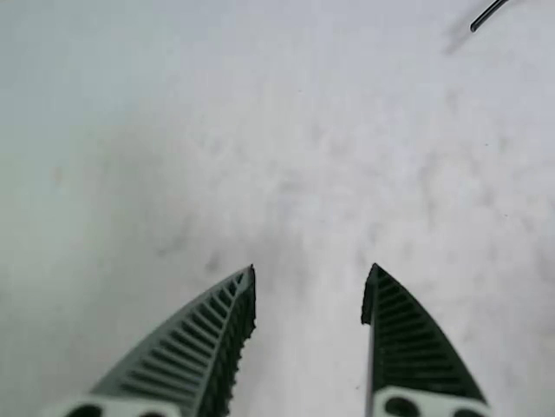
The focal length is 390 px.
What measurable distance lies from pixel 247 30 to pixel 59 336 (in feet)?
0.553

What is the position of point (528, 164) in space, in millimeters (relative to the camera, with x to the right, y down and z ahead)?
(108, -16, 164)

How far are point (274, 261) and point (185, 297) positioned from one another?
0.137 ft

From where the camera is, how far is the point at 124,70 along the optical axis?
0.206 metres

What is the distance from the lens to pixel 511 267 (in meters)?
0.155

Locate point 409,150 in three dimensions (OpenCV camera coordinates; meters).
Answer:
(0.062, -0.023, 0.173)

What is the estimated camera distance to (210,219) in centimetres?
17.8

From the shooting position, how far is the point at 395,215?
0.546 ft

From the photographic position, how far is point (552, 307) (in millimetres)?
150

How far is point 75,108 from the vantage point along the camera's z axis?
20.4cm

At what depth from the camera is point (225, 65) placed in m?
0.198

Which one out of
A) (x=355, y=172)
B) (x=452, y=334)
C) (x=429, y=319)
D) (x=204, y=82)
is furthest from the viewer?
(x=204, y=82)

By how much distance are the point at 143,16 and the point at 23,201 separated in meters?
0.114

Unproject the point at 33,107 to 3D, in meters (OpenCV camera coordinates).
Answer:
(-0.124, -0.051, 0.208)

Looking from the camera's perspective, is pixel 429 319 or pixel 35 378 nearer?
pixel 429 319

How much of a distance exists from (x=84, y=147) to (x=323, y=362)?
0.151 meters

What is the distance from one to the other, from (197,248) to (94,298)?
0.167 feet

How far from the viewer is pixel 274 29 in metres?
0.198

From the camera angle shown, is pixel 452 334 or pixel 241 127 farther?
pixel 241 127

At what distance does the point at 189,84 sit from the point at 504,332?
0.575 feet

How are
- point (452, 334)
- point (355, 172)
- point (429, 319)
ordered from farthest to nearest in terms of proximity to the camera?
point (355, 172) → point (452, 334) → point (429, 319)

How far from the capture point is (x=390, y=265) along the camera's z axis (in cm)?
16.2

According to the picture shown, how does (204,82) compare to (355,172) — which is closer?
(355,172)
